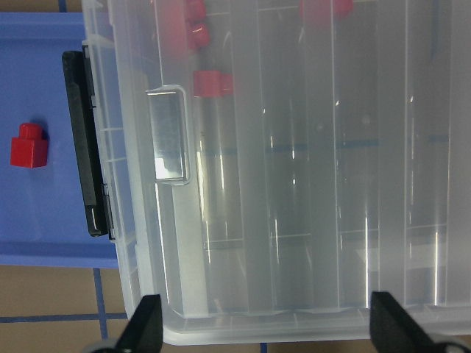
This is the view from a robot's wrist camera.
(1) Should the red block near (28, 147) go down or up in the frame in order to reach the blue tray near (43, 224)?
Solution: down
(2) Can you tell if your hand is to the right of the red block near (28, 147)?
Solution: yep
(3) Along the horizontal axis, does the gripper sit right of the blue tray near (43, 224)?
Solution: yep
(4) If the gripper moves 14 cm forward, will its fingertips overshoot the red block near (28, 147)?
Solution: nope
